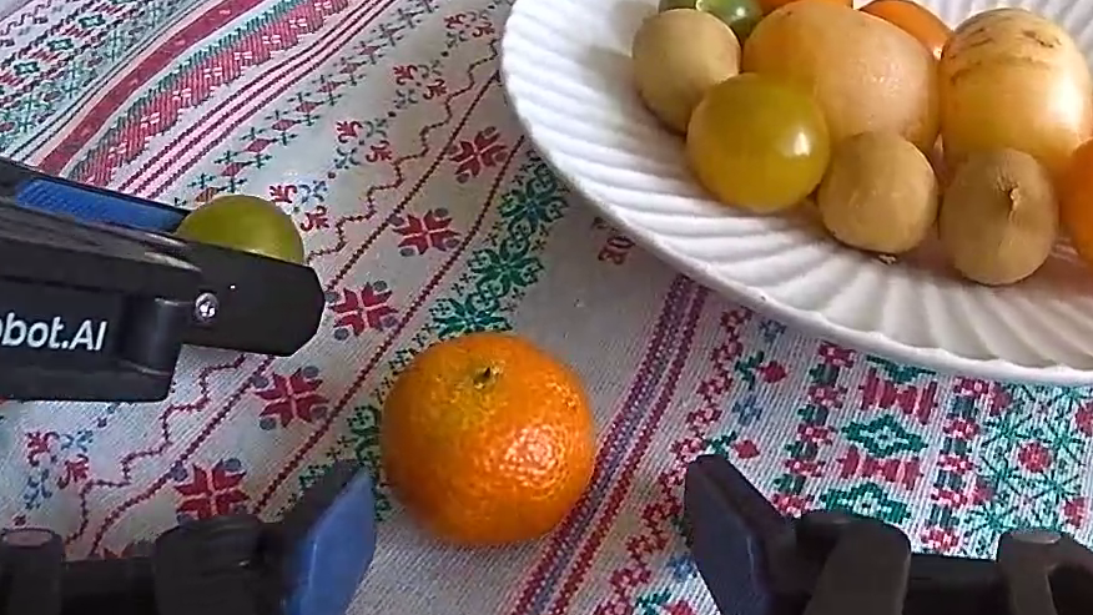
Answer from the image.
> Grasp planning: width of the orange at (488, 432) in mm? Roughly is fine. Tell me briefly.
The real width of the orange at (488, 432) is roughly 32mm.
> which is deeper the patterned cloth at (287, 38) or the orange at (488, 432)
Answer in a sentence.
Between the orange at (488, 432) and the patterned cloth at (287, 38), the one that lies farther from the camera is the patterned cloth.
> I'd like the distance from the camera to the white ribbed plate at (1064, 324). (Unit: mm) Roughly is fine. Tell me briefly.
The depth of the white ribbed plate at (1064, 324) is 153mm.
